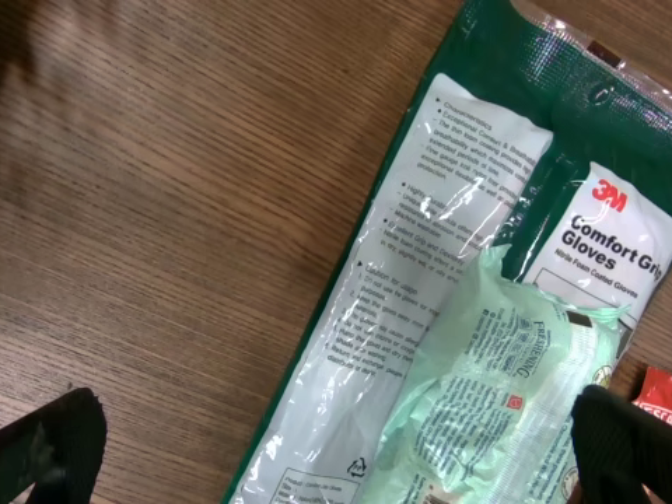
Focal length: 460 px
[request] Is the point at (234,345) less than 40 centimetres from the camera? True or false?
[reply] True
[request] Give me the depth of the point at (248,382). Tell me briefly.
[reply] Roughly 18.2 centimetres.
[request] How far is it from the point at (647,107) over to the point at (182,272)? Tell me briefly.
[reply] Roughly 20.5 centimetres.
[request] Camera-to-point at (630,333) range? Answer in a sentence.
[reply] That's 19.3 centimetres.
